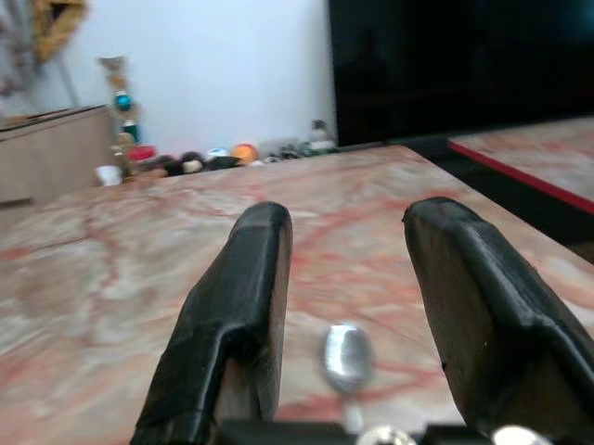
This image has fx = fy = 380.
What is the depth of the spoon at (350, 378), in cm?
29.7
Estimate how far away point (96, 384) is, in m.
0.317
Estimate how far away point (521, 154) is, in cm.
80.9
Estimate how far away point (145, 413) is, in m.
0.062
